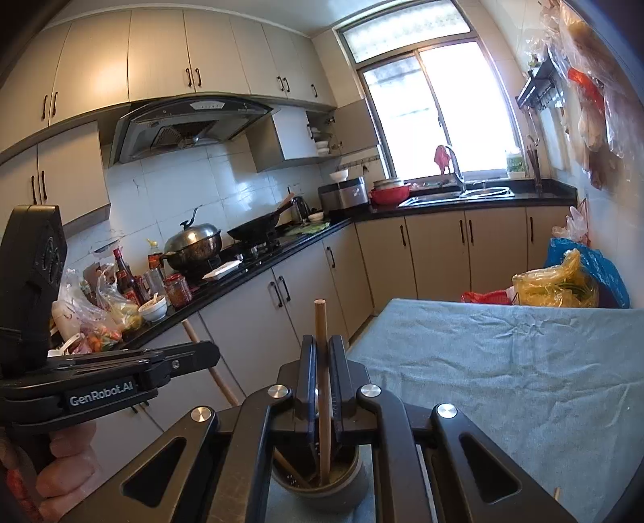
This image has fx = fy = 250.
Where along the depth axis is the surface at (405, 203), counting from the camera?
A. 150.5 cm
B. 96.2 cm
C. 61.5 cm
A
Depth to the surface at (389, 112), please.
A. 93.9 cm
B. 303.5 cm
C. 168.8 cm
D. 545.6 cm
C
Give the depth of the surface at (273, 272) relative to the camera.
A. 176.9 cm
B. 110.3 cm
B
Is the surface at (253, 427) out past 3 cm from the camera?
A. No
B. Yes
B
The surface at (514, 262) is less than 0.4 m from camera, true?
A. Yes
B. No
B
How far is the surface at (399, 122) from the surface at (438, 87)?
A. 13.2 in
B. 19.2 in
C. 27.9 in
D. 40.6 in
B
